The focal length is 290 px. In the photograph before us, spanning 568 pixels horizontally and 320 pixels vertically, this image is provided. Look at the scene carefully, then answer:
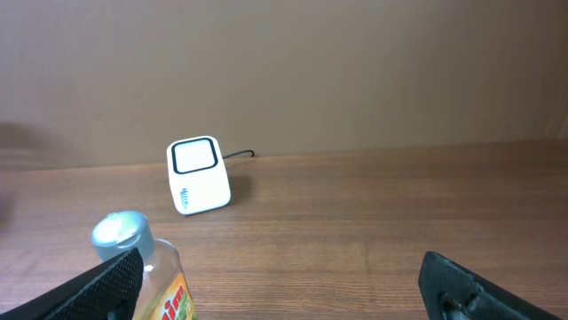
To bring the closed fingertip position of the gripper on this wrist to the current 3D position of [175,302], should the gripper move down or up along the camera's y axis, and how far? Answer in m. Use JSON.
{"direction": "down", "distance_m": 0.063}

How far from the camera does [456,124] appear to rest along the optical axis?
571 mm

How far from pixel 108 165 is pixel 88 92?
6.90 inches

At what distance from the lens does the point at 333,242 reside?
0.38 meters

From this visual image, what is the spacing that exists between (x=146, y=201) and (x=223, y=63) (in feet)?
0.96

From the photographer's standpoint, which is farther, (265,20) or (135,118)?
(135,118)

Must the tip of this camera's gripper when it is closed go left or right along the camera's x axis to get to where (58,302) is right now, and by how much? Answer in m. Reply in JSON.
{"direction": "left", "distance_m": 0.048}

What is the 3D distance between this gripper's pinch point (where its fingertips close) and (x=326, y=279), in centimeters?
25.4

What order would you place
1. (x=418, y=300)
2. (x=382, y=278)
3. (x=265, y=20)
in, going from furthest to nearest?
(x=265, y=20) > (x=382, y=278) > (x=418, y=300)

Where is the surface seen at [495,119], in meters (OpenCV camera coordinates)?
(0.422, -0.078, 0.560)

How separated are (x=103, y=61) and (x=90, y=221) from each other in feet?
1.04

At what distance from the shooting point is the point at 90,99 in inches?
24.02

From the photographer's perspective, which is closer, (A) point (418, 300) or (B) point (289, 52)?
(A) point (418, 300)

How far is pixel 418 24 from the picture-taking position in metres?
0.50

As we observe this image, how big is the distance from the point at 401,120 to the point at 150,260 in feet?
1.75

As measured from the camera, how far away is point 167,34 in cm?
53.9

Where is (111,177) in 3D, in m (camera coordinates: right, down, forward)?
(-0.366, 0.038, 0.617)

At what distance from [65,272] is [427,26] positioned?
667mm

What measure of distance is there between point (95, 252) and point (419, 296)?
1.363 ft

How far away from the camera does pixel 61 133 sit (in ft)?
2.14

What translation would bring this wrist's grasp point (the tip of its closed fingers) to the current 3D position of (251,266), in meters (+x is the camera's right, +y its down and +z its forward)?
(-0.036, 0.095, 0.256)

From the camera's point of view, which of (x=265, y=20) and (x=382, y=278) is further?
(x=265, y=20)

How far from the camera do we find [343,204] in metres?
0.45

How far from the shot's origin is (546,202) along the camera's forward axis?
0.41 m

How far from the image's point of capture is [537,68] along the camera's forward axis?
0.51 metres

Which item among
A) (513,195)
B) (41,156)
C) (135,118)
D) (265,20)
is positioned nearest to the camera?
(513,195)

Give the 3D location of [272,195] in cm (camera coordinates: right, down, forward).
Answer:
(-1.5, 6.1, 49.2)
